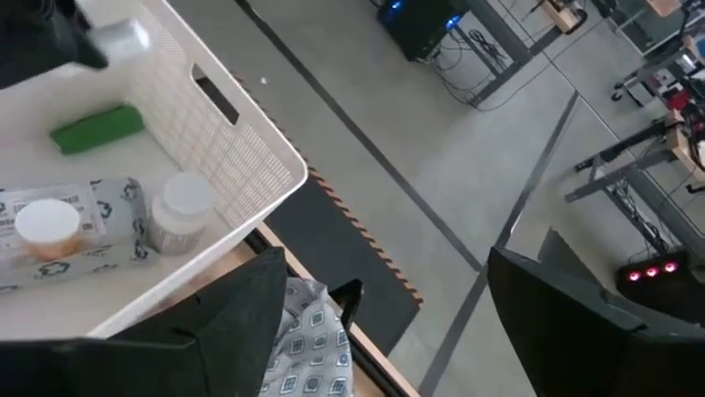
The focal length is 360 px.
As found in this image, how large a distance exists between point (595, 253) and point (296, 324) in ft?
10.427

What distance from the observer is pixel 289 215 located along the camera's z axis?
5.171ft

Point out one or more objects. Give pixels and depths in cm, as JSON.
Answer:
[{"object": "patterned cloth", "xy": [303, 338], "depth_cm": 43.2}]

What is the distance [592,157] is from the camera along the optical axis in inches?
131.37

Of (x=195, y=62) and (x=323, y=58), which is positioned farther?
(x=323, y=58)

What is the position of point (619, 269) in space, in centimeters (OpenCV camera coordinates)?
(218.0, 59.4, 295.3)

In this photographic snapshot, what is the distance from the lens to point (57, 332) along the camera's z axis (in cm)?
37.5

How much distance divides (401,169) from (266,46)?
1032mm

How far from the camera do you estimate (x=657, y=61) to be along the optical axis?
4.283 meters

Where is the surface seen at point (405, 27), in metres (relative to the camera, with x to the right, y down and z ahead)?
(0.348, -1.272, 2.636)

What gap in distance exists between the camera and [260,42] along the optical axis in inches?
77.59

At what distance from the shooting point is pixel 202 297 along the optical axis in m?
0.072

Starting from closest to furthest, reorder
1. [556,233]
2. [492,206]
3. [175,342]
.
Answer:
[175,342], [492,206], [556,233]

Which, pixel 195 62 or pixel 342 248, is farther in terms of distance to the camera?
pixel 342 248

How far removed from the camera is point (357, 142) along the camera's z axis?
202.0 cm

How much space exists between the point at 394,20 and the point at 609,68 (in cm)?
405.9

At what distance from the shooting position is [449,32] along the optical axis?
9.046 ft

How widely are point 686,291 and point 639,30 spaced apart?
3.624 m
